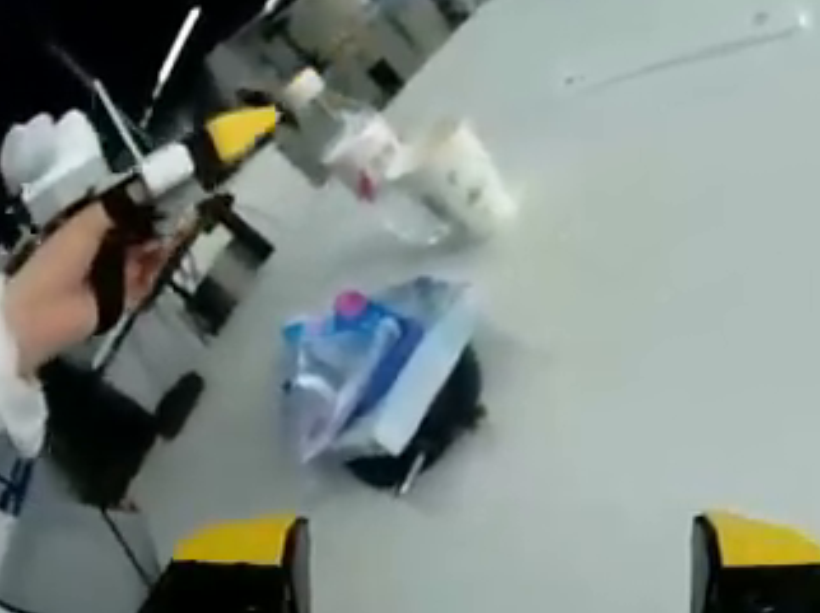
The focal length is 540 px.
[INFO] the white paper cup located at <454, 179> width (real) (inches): 2.1
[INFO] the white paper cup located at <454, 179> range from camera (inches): 14.5
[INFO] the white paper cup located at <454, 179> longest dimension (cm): 9.3
